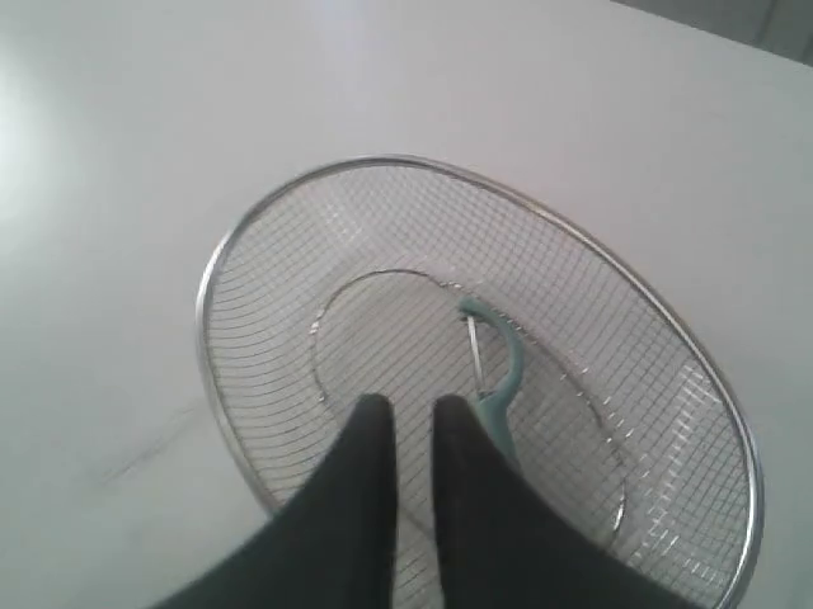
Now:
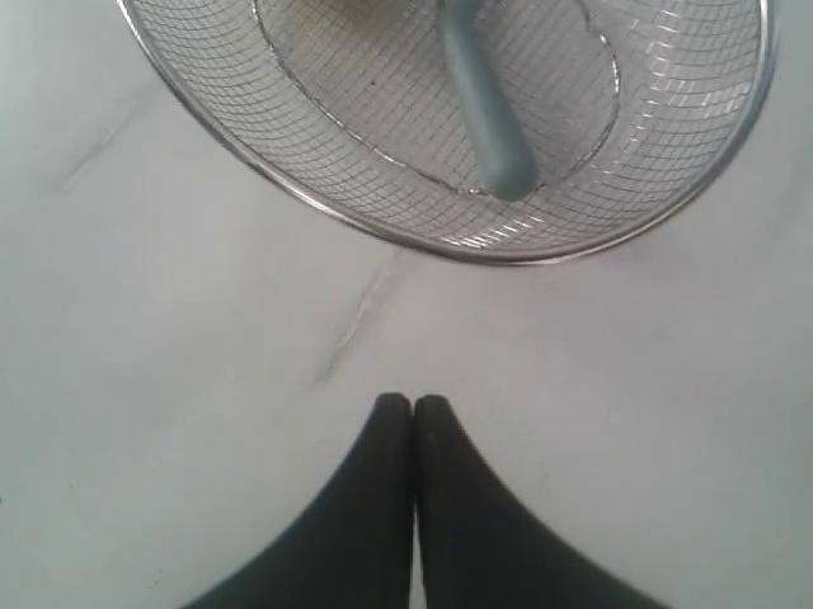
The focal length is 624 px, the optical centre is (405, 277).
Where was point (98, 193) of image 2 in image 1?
[130, 510]
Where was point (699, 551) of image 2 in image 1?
out of view
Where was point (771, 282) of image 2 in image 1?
out of view
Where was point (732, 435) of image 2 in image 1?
out of view
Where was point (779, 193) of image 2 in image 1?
out of view
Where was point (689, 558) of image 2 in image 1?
out of view
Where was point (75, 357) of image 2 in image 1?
out of view
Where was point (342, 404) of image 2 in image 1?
out of view
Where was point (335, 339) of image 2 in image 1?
out of view
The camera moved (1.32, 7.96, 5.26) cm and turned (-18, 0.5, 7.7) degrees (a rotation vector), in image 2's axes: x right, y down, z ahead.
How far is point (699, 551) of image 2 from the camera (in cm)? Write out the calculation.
Match in image 1: out of view, so can't triangulate
Estimated depth ≈ 25.1 cm
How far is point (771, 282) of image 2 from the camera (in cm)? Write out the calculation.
Match in image 1: out of view, so can't triangulate
Estimated depth ≈ 26.6 cm
